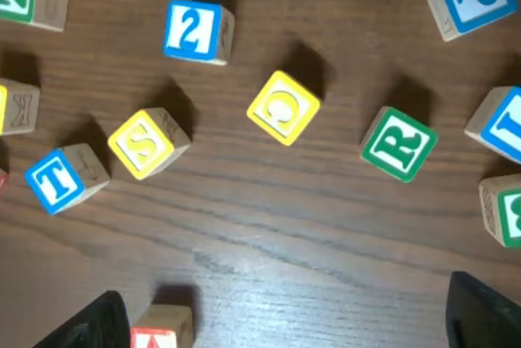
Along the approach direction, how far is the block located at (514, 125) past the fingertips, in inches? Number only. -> 5.1
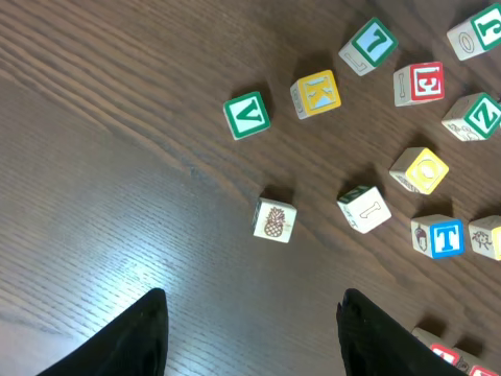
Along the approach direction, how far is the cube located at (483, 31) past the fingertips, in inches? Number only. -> 9.4
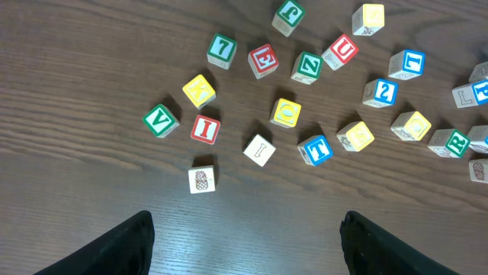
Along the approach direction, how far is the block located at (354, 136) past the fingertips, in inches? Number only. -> 8.7
